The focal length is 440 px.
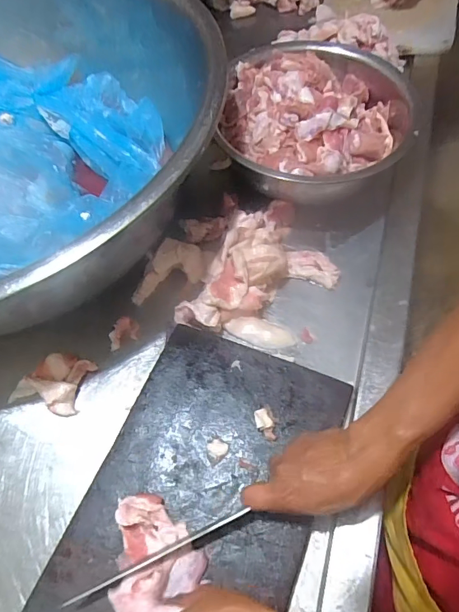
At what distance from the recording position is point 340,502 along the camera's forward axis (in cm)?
42.0

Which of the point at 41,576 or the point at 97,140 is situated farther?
the point at 97,140

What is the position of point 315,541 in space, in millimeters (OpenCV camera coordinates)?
(99, 269, 500)

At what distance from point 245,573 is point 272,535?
0.047 m

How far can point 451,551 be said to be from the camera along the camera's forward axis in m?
0.409

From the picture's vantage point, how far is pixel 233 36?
1062 millimetres

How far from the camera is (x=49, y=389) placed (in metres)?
0.574

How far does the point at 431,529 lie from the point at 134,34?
891 millimetres

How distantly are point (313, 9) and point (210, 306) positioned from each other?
2.972ft

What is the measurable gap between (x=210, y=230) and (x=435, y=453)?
444 mm

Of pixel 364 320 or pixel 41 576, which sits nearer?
pixel 41 576

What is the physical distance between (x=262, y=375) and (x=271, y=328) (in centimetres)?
8.5

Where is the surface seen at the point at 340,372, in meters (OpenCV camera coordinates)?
(0.151, 0.090, 0.592)

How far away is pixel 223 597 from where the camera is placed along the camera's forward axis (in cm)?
41.2

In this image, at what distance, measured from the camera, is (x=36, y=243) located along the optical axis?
0.622 meters

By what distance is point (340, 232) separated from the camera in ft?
2.390

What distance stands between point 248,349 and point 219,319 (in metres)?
0.060

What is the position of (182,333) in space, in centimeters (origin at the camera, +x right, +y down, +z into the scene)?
(-6.6, 3.9, 60.9)

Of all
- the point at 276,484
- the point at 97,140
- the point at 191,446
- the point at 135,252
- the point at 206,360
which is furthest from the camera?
the point at 97,140

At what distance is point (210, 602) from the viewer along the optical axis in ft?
1.341

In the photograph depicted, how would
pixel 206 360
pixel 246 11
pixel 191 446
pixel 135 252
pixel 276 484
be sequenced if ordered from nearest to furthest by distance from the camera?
1. pixel 276 484
2. pixel 191 446
3. pixel 206 360
4. pixel 135 252
5. pixel 246 11

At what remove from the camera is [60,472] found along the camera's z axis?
554 millimetres

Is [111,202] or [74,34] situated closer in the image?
[111,202]
